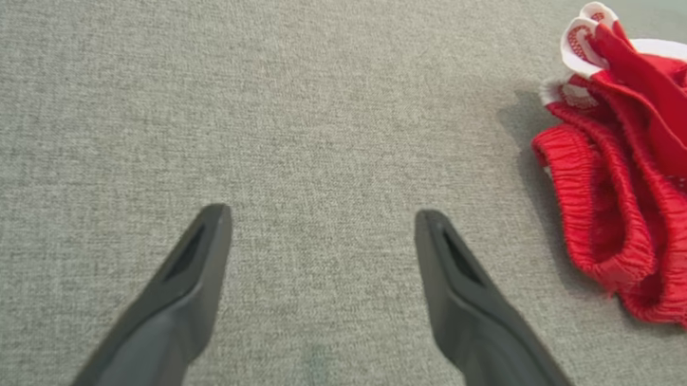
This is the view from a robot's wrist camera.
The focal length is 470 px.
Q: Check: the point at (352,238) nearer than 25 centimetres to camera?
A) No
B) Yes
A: B
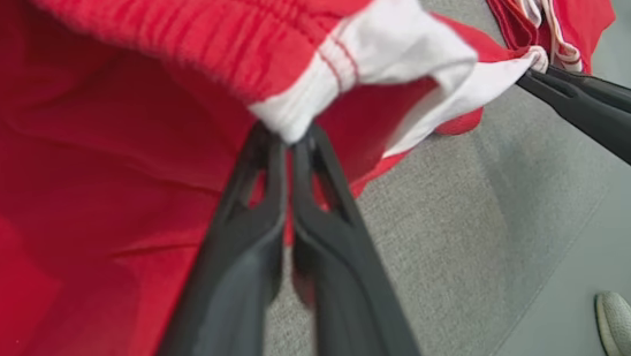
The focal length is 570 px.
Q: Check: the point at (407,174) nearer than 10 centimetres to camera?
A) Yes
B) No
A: B
